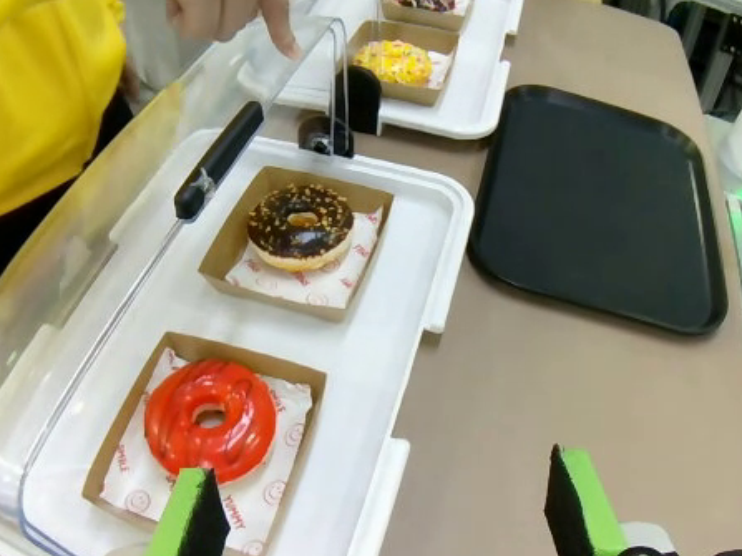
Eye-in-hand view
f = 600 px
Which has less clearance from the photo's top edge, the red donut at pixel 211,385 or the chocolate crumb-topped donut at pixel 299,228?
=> The chocolate crumb-topped donut.
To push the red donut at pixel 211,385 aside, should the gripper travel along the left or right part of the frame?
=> Left.
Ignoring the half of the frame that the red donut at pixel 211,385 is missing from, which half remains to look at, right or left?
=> Left.
